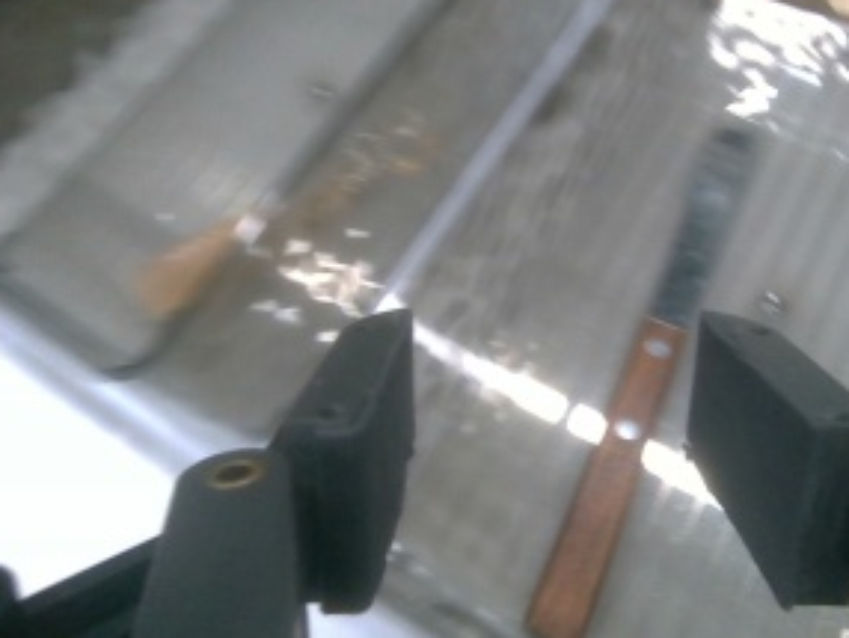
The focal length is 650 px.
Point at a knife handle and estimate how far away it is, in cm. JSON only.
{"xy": [571, 577], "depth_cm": 18.6}
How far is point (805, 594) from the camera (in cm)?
7.4
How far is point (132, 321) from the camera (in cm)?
23.4
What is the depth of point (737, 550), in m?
0.185
